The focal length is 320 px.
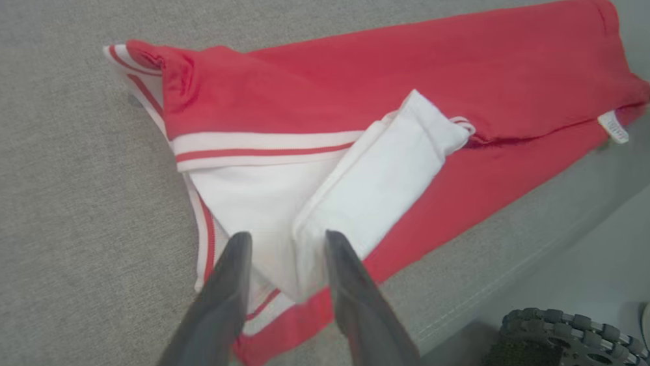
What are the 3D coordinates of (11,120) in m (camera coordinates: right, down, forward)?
(-0.164, -0.034, 0.153)

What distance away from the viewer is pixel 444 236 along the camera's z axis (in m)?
0.205

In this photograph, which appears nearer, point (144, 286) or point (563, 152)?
point (144, 286)

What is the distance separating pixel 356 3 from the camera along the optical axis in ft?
0.843

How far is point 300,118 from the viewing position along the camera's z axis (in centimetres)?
19.2

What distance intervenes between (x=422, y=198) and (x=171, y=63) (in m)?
0.156

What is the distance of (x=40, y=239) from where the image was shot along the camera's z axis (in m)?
0.137

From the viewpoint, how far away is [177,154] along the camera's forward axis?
14.8cm

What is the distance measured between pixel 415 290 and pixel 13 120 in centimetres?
24.4

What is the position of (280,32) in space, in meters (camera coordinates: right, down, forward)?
(-0.030, -0.101, 0.224)

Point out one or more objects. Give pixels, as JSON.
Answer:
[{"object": "black wheel", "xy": [568, 339]}]

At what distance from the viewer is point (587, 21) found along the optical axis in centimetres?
31.2

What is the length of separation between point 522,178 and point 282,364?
20.3 cm

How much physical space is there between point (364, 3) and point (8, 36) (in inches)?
9.27

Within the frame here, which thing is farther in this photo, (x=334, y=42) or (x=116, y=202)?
(x=334, y=42)

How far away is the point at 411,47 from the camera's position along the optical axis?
0.238m

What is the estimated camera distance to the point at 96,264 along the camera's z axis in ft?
0.463

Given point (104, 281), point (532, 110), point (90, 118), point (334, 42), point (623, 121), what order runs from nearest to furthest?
point (104, 281) < point (90, 118) < point (334, 42) < point (532, 110) < point (623, 121)
